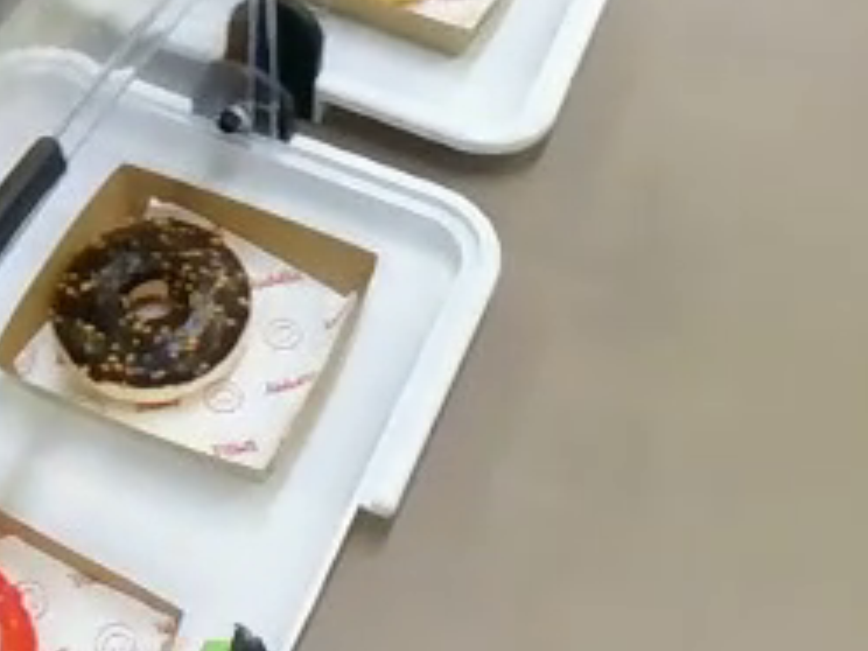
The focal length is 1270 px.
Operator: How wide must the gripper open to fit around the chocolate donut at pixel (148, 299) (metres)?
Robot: About 0.095m.
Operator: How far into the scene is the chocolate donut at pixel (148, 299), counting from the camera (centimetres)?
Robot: Depth: 57.4cm.
